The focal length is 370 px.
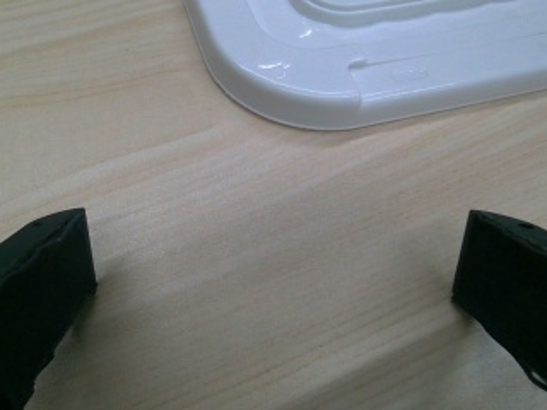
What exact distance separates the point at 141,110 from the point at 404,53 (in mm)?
89

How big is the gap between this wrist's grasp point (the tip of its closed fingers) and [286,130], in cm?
3.3

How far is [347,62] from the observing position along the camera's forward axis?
0.12 m

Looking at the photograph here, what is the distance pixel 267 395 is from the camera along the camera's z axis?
3.40 inches

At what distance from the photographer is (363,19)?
134mm

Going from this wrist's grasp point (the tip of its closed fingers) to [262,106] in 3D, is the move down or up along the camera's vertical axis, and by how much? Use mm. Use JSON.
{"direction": "up", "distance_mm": 39}

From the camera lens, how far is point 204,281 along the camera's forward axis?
9.7 cm

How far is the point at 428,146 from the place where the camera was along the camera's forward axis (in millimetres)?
123

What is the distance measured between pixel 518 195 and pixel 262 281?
0.268ft

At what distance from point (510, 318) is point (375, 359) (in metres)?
0.03

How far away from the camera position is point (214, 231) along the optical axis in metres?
0.10

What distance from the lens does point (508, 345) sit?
0.08m

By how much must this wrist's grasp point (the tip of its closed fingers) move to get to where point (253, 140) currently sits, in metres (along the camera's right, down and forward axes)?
(-0.006, -0.028, 0.004)

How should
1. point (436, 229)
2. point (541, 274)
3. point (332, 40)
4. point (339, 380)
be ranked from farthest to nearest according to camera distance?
1. point (332, 40)
2. point (436, 229)
3. point (339, 380)
4. point (541, 274)

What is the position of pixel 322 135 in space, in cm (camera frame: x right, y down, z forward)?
(1.5, -2.2, 12.1)

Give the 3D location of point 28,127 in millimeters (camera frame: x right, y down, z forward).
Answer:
(-80, -26, 115)

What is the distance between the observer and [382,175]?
0.382 feet

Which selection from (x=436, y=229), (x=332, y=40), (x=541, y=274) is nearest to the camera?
(x=541, y=274)

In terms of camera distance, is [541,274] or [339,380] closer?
[541,274]

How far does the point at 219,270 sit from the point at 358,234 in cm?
4.0

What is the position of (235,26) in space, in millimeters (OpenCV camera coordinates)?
(-13, -60, 123)

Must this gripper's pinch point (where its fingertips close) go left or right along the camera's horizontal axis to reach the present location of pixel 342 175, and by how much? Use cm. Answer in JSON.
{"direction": "right", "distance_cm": 2.1}

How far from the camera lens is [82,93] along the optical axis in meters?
0.12

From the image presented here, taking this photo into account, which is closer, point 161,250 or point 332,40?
point 161,250

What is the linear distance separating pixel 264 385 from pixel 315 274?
0.03 meters

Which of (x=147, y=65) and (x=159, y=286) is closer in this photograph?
(x=159, y=286)

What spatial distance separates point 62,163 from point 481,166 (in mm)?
130
